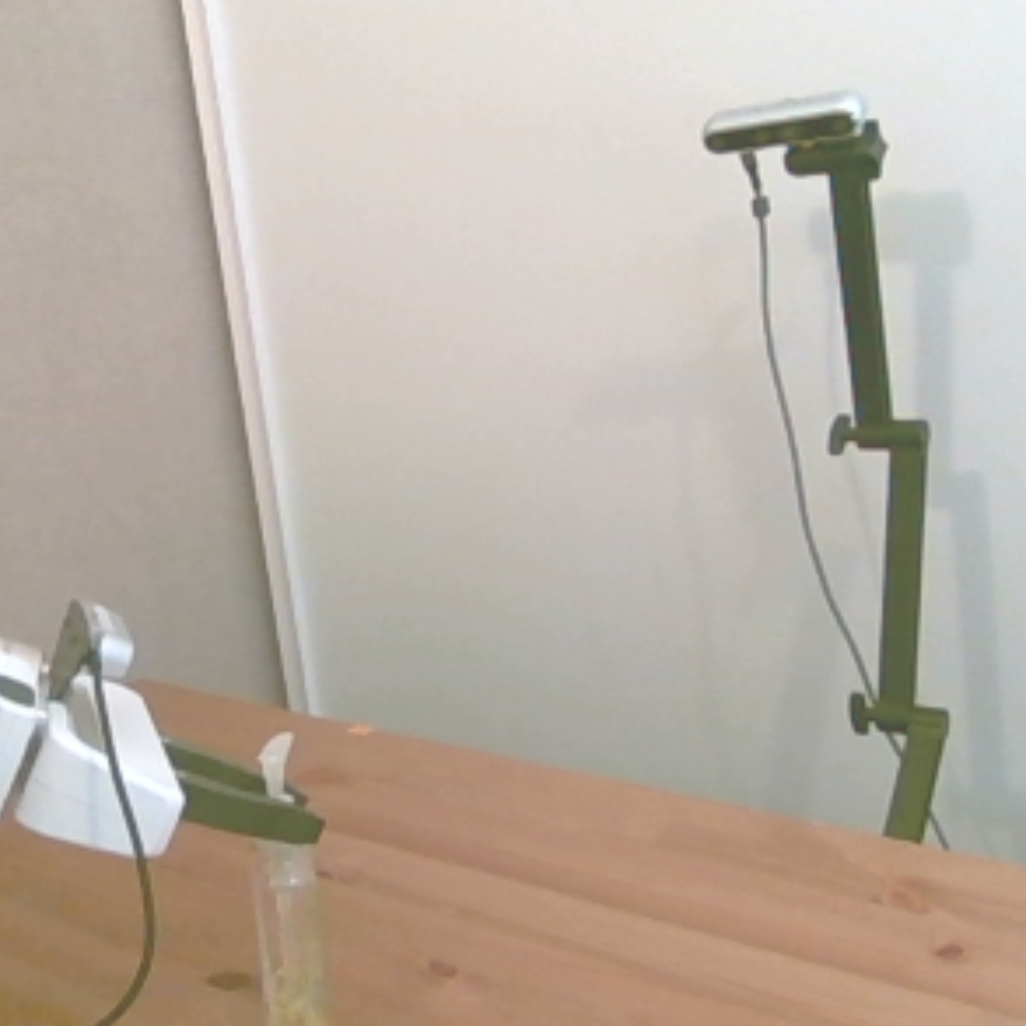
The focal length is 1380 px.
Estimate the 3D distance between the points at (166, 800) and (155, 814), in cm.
0.8
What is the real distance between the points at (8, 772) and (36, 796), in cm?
1.8
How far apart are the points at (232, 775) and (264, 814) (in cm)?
4.1
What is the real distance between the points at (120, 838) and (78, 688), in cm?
16.8
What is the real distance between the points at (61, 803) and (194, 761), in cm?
13.6
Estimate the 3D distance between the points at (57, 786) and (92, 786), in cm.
1.7
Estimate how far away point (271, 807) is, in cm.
76.9
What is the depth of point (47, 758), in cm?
66.9
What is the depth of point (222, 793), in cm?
75.5
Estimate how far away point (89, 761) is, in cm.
66.7
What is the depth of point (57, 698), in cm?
73.8
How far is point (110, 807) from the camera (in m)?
0.670
